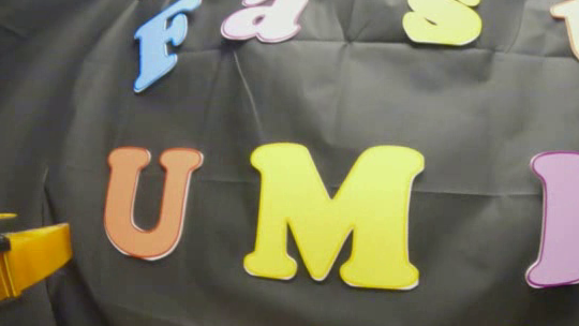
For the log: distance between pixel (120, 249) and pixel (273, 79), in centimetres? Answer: 60.5 centimetres
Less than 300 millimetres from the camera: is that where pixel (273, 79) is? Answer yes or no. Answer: No
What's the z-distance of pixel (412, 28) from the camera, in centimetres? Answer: 74.1 centimetres
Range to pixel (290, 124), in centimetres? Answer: 77.1 centimetres
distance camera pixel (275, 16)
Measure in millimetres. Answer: 858 millimetres
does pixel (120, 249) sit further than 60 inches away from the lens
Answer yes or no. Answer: No
